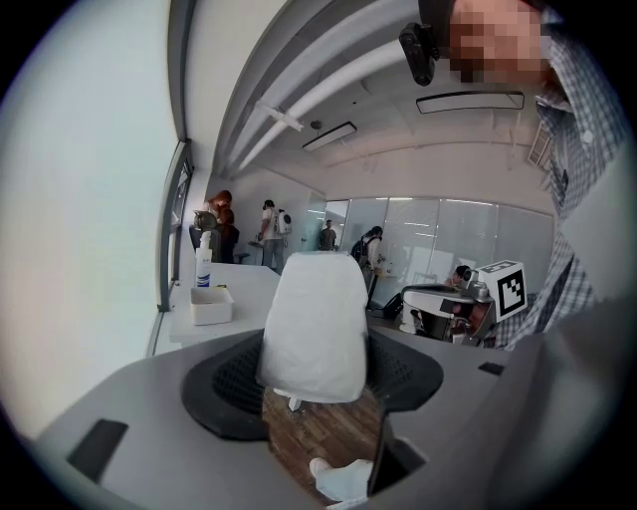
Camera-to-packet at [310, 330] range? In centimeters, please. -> 7 cm
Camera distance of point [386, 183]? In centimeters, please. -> 309 cm
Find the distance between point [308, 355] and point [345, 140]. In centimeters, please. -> 396 cm
